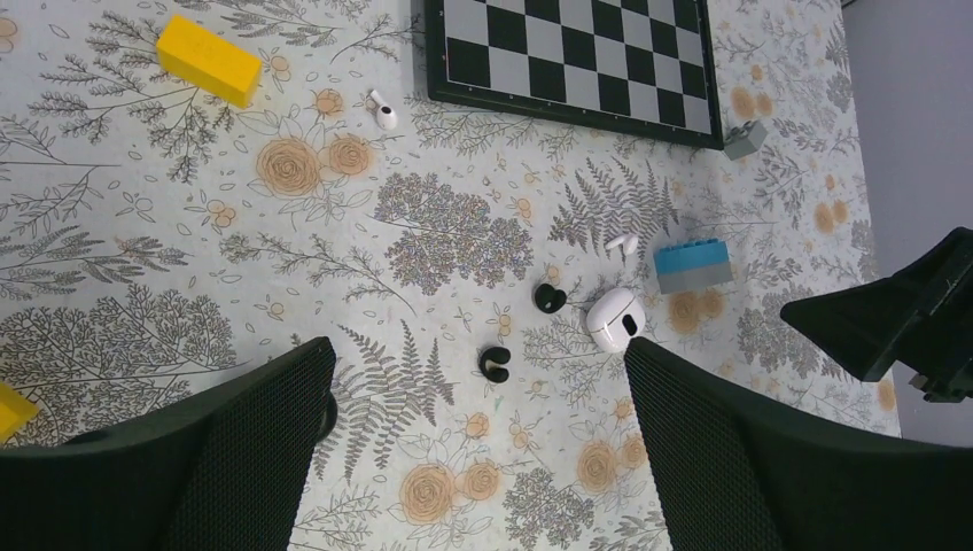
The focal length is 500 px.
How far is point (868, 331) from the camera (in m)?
0.308
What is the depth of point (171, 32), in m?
0.279
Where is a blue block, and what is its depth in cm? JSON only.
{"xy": [684, 257], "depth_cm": 43.7}
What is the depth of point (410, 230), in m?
0.356
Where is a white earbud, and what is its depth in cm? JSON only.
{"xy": [387, 119], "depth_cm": 34.5}
